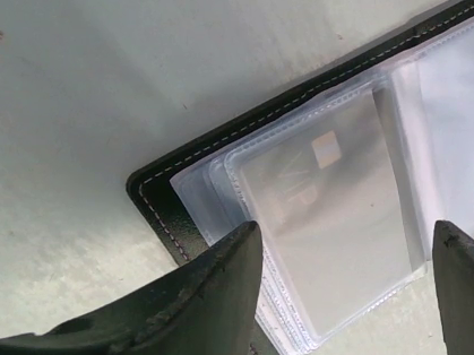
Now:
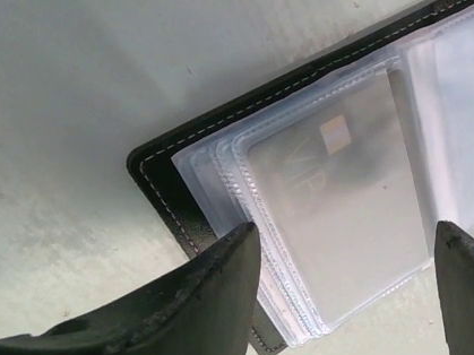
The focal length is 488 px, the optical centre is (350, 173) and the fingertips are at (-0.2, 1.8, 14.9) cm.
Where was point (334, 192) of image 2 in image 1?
[324, 207]
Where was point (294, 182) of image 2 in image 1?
[287, 196]
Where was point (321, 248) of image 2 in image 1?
[311, 261]
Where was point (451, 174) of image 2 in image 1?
[439, 188]
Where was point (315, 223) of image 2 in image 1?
[305, 237]
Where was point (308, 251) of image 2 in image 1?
[298, 265]
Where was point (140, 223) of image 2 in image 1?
[143, 252]
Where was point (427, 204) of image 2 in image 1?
[413, 220]
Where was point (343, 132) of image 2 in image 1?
[333, 147]
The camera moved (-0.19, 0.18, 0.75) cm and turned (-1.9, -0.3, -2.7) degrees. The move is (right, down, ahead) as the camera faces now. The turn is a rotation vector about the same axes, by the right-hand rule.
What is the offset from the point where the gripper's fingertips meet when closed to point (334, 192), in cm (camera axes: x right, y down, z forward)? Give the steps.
Match in image 1: (324, 207)
Lens distortion: small
Without the rotation = (324, 207) rotated by (1.9, 0.3, 2.7) degrees = (325, 190)
Shift in x = 325 - 334 = -9 px, too small to triangulate
Estimated depth ≈ 16.3 cm
Right of the camera = (x - centre x) × depth / focal length = (334 - 350) × 16.3 / 488 = -0.5 cm
Down from the camera = (y - centre y) × depth / focal length = (192 - 173) × 16.3 / 488 = 0.6 cm
Offset = (right, down, depth) - fingertips = (-0.5, 0.6, 16.3) - (-0.2, 1.8, 14.9) = (-0.3, -1.2, 1.4) cm
Would the fingertips close on that exact spot? no
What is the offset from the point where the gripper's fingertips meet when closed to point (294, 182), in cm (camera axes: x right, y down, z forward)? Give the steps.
Match in image 1: (287, 196)
Lens distortion: small
Without the rotation = (287, 196) rotated by (1.9, 0.3, 2.7) degrees = (289, 177)
Shift in x = 289 - 294 = -5 px, too small to triangulate
Estimated depth ≈ 15.2 cm
Right of the camera = (x - centre x) × depth / focal length = (294 - 350) × 15.2 / 488 = -1.7 cm
Down from the camera = (y - centre y) × depth / focal length = (182 - 173) × 15.2 / 488 = 0.3 cm
Offset = (right, down, depth) - fingertips = (-1.7, 0.3, 15.2) - (-0.2, 1.8, 14.9) = (-1.5, -1.5, 0.3) cm
Would the fingertips close on that exact spot? maybe
